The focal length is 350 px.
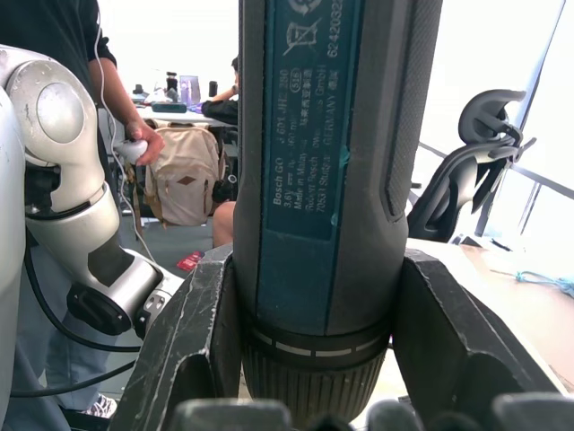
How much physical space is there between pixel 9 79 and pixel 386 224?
10.01 inches

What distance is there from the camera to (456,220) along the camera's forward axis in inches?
41.37

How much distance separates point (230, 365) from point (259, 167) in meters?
0.039

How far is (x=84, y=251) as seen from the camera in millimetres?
294

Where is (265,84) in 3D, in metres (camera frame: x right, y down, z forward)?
(-0.004, -0.022, 0.061)

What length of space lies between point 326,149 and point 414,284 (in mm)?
35

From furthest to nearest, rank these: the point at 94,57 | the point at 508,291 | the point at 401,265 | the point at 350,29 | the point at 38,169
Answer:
the point at 94,57
the point at 508,291
the point at 38,169
the point at 401,265
the point at 350,29

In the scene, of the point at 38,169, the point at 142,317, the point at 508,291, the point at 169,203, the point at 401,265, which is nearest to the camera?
the point at 401,265

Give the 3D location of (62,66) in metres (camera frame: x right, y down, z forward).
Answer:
(-0.161, -0.104, 0.246)

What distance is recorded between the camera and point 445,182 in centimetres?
99.9

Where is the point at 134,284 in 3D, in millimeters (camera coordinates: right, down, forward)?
(-143, 63, 322)

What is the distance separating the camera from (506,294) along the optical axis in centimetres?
57.5

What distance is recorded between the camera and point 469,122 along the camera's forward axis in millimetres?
967

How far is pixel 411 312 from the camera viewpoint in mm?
75

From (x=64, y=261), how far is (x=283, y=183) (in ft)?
1.008

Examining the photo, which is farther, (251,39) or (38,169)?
(38,169)

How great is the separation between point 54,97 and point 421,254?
257 mm

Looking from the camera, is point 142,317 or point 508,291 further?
point 508,291

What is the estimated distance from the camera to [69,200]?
0.267 meters

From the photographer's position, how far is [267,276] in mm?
71

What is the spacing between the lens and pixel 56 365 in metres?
0.862

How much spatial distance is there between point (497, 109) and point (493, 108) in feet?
0.036

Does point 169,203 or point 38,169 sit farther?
point 169,203
